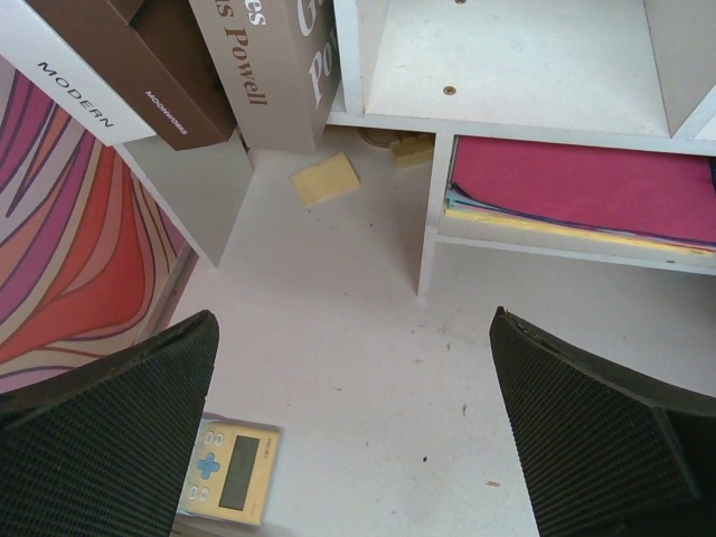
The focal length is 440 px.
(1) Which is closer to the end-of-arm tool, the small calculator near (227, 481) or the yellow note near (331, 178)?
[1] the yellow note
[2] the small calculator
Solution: [2] the small calculator
